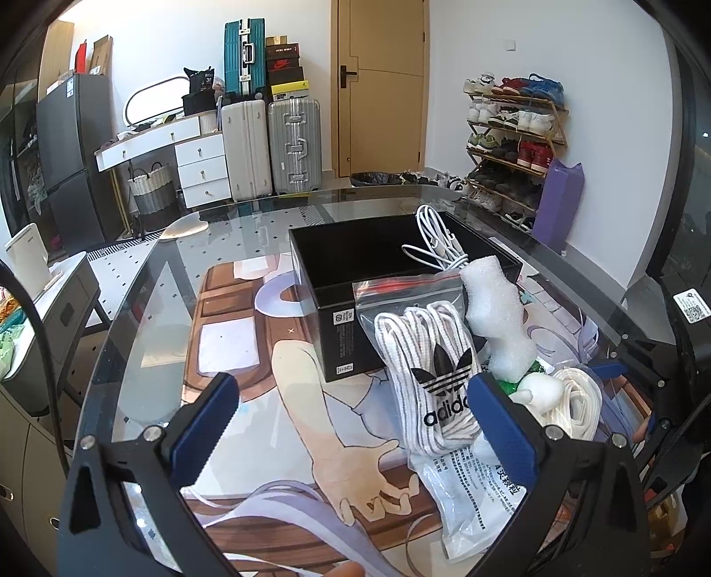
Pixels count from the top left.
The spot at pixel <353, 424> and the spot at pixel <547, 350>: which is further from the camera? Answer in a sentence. The spot at pixel <547, 350> is deeper.
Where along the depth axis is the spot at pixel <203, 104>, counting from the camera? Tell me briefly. 126.4 centimetres, roughly.
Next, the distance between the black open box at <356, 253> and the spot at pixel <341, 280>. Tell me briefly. roughly 3.4 centimetres
